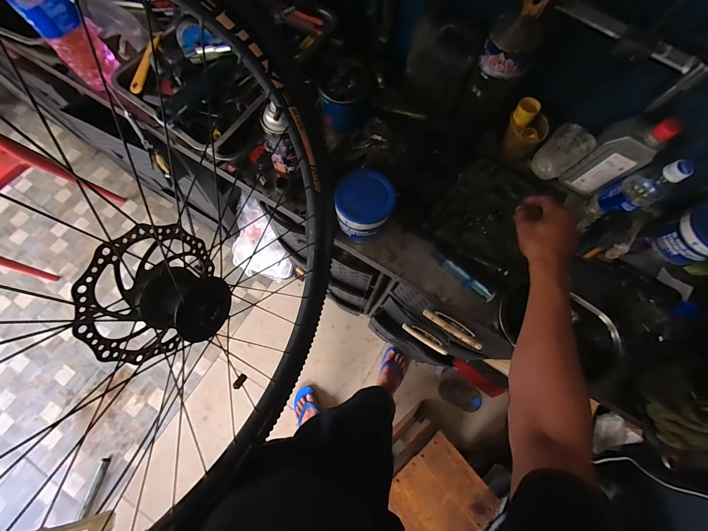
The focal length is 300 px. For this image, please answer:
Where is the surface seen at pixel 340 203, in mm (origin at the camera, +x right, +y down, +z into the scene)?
(-23, -106, 508)

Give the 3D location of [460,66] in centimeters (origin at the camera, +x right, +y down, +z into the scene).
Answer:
(19.4, -36.1, 54.5)

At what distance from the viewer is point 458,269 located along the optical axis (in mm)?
561

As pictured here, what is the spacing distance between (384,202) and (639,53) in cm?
39.8

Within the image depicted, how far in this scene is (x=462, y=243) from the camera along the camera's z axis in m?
0.581

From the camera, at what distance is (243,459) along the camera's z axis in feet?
1.511

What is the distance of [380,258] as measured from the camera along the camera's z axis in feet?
1.894

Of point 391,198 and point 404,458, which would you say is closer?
point 391,198

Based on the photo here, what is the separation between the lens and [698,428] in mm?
446

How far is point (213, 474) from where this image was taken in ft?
1.386

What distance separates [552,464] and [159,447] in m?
1.394

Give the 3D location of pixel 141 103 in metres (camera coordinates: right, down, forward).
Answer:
(-0.394, -0.301, 0.559)

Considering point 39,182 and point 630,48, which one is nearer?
point 630,48

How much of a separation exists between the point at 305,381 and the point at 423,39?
4.072ft

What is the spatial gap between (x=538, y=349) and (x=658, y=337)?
1.111ft

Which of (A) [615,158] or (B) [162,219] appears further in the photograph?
(B) [162,219]

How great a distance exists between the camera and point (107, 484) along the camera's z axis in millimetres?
1166

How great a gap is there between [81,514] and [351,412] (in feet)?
4.224

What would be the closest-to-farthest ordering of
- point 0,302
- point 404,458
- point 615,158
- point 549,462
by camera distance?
point 549,462, point 615,158, point 404,458, point 0,302

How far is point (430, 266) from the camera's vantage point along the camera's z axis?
1.903 ft

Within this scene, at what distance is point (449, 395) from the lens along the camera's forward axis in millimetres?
1128

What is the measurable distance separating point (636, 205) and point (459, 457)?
77.9 centimetres

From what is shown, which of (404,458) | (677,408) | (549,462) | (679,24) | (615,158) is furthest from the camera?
(404,458)
